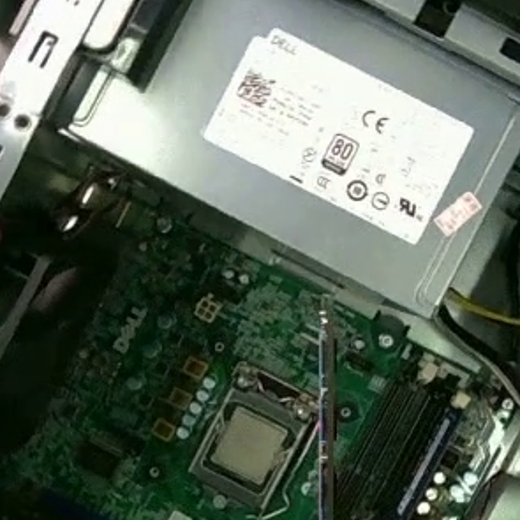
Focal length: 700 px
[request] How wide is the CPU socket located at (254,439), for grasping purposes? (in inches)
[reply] 2
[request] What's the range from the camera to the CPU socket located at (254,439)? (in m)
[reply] 0.36
